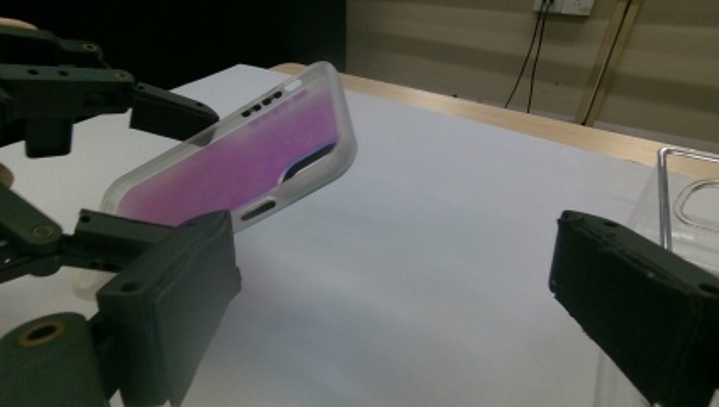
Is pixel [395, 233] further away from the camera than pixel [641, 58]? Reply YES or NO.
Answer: NO
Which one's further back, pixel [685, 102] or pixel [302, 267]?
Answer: pixel [685, 102]
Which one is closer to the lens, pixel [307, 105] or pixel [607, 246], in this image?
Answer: pixel [607, 246]
